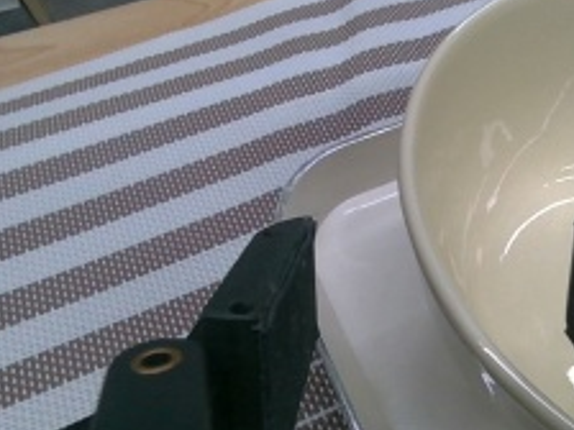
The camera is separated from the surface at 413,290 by 0.153 m.
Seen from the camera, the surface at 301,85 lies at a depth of 0.206 m.
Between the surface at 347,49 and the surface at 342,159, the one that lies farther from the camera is the surface at 347,49.
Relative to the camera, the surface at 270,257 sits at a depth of 0.088 m.
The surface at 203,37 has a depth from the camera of 0.238 m.
